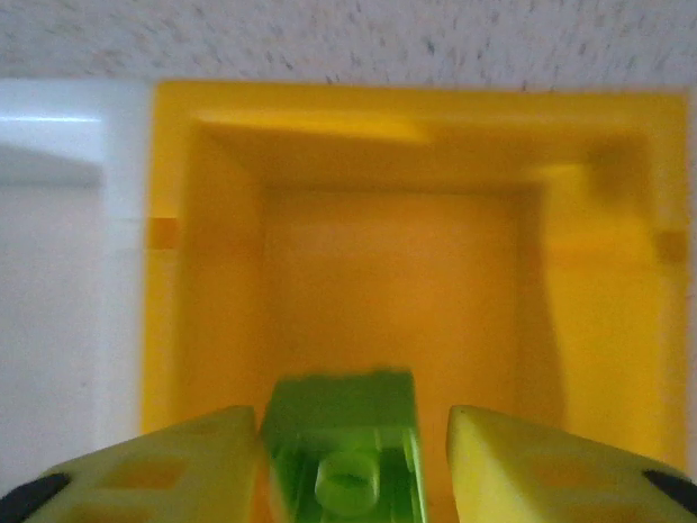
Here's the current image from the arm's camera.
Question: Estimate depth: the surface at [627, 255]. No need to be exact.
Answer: 98 millimeters.

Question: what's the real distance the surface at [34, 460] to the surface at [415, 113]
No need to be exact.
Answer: 195 millimeters.

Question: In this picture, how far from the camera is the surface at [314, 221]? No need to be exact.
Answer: 172 millimeters.

